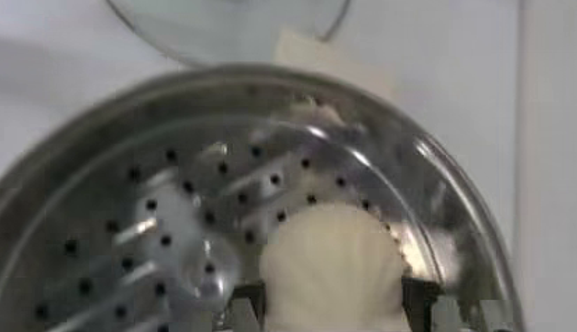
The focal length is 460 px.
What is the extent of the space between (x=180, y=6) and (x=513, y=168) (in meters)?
0.426

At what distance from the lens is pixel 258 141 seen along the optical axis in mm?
293

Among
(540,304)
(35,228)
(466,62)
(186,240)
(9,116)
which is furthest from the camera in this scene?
(466,62)

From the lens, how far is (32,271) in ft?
0.833

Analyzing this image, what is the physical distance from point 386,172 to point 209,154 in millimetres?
112

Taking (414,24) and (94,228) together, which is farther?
(414,24)

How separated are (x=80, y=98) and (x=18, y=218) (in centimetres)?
22.1

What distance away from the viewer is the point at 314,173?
0.976 ft

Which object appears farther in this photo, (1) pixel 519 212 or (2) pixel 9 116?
(1) pixel 519 212

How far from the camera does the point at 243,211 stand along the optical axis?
11.52 inches

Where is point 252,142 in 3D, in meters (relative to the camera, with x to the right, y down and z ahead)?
(-0.022, -0.014, 0.293)

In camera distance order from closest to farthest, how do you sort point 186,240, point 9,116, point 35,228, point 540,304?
point 35,228 < point 186,240 < point 9,116 < point 540,304

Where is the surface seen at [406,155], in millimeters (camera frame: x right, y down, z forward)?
(72, -6, 276)

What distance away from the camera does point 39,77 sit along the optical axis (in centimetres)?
43.3

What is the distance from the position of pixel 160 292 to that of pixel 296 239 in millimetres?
92

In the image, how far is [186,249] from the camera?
285 mm

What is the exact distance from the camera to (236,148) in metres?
0.291

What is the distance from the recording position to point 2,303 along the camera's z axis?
243mm

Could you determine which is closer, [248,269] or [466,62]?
[248,269]

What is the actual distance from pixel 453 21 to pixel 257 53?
25.6cm

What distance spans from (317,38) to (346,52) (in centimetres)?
3.6

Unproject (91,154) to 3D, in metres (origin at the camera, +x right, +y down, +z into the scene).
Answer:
(-0.109, -0.006, 0.261)

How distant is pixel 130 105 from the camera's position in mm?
259
